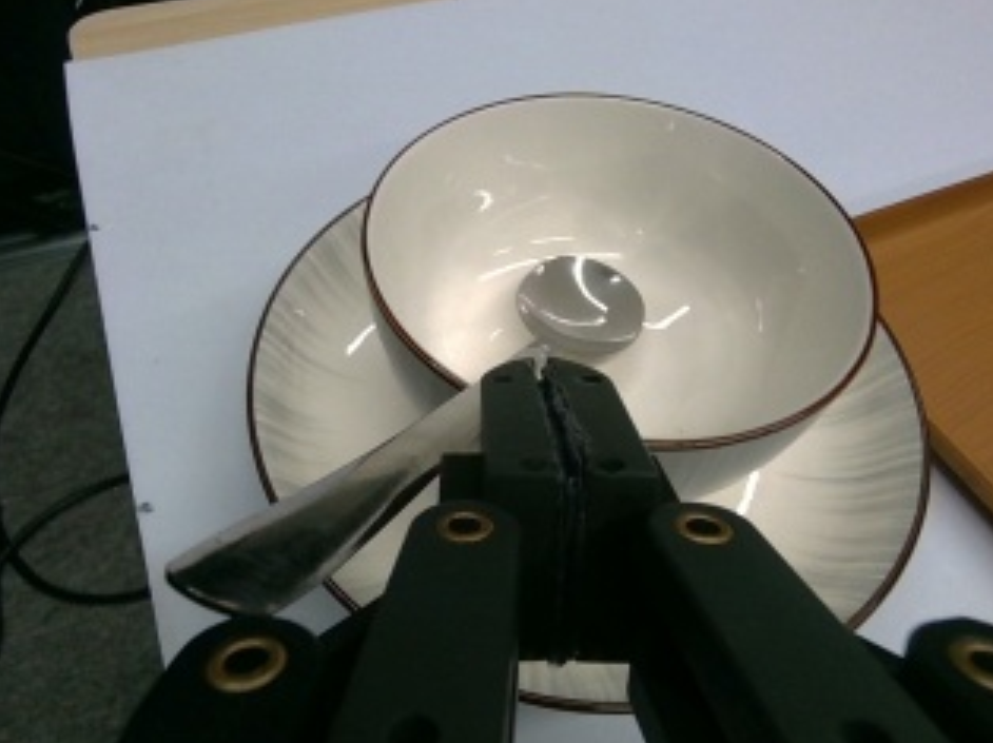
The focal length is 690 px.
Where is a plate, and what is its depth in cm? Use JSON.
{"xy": [314, 358], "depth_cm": 20.1}
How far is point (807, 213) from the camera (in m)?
0.168
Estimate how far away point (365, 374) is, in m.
0.208
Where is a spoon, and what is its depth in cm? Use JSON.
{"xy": [580, 305], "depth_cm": 17.9}
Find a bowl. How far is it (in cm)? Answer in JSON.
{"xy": [697, 197], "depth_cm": 18.8}
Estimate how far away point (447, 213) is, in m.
0.185
